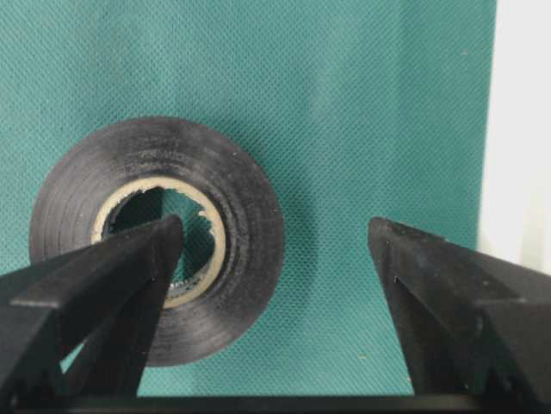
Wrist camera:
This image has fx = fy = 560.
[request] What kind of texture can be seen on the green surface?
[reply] A fine woven texture
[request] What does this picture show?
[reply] A roll of black tape lies on a green cloth, with the two dark fingers of a gripper reaching in from the bottom and a white strip along the right side.
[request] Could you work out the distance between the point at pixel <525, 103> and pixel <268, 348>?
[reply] It comes to 11.6 centimeters.
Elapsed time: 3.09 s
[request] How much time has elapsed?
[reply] 3.09 s
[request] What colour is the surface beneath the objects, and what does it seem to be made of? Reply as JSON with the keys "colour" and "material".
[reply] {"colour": "green", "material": "fabric"}
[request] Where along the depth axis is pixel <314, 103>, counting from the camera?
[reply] About 17.9 centimeters from the camera.
